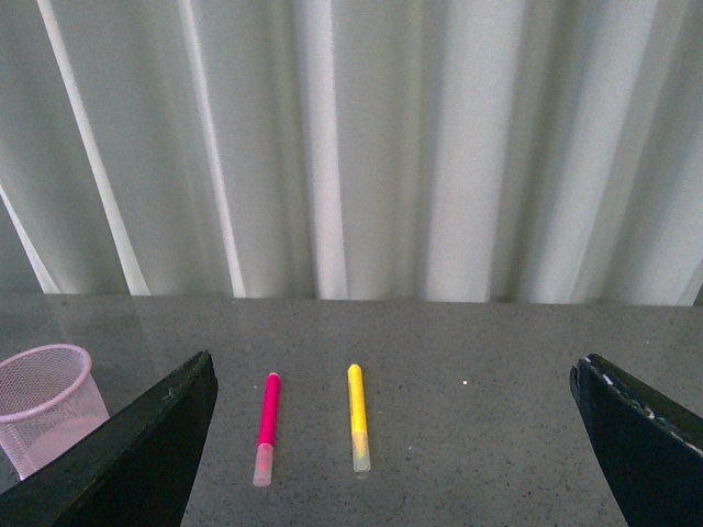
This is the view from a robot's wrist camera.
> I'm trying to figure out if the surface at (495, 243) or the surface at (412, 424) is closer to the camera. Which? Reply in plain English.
Going with the surface at (412, 424).
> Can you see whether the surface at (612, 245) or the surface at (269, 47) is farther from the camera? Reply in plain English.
Farther: the surface at (612, 245)
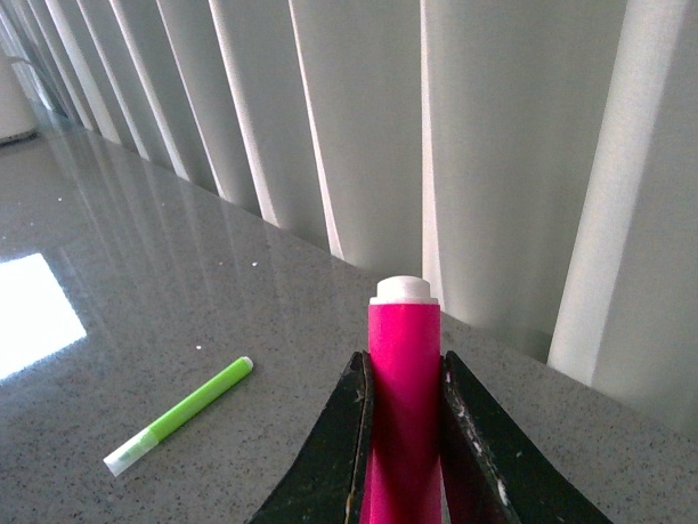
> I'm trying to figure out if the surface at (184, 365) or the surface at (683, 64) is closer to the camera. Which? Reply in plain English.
Going with the surface at (683, 64).
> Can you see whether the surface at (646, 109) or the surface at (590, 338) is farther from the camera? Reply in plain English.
Farther: the surface at (590, 338)
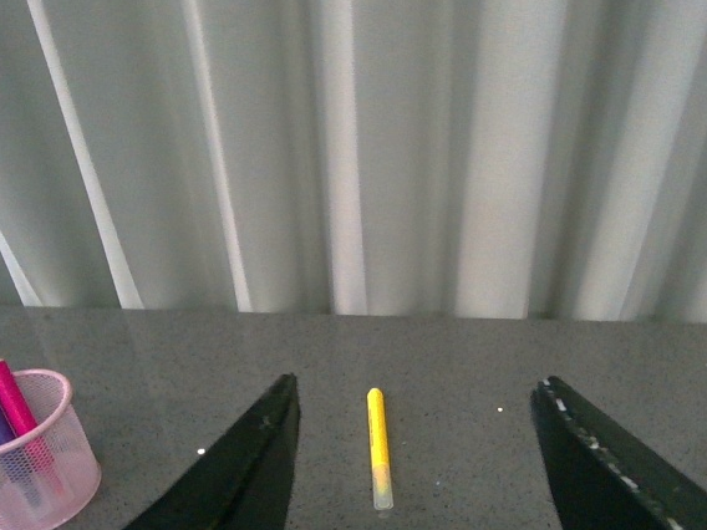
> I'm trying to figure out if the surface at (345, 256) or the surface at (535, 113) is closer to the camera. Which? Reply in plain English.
Going with the surface at (535, 113).
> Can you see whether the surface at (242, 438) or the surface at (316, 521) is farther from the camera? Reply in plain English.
Farther: the surface at (316, 521)
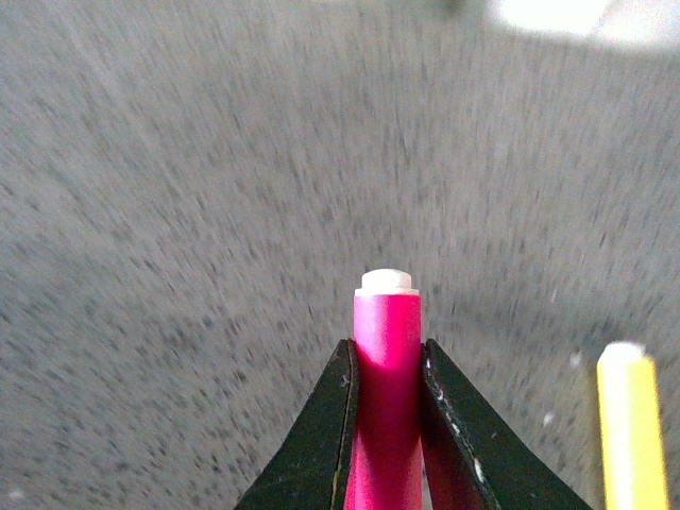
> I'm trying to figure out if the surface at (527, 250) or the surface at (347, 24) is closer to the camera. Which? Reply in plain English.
Going with the surface at (527, 250).
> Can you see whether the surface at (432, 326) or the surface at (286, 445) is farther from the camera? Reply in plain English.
Farther: the surface at (432, 326)
